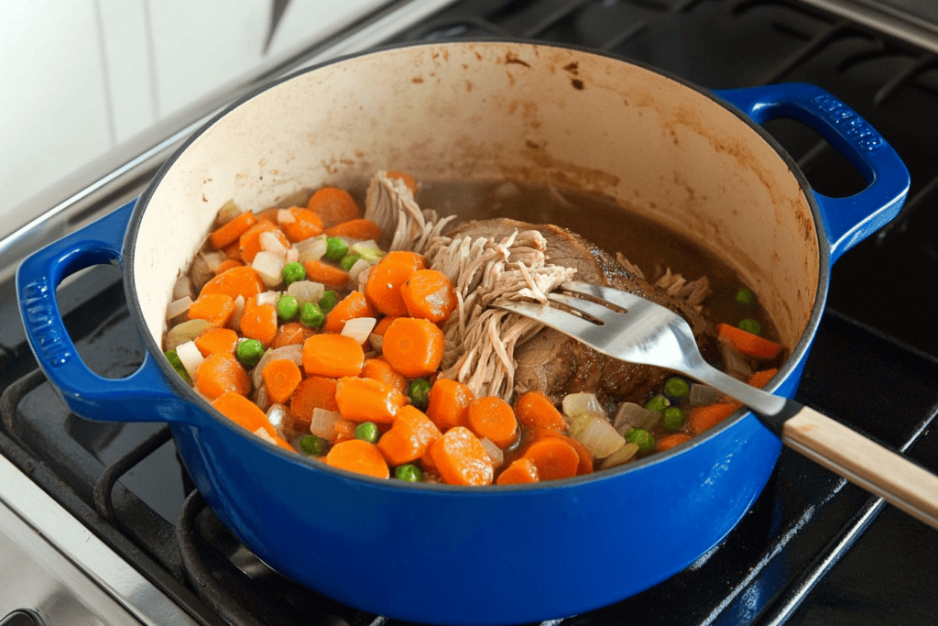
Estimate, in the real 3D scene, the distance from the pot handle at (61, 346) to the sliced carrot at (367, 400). Estimated: 4.7 inches.
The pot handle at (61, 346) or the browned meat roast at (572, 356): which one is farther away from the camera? The browned meat roast is the more distant one.
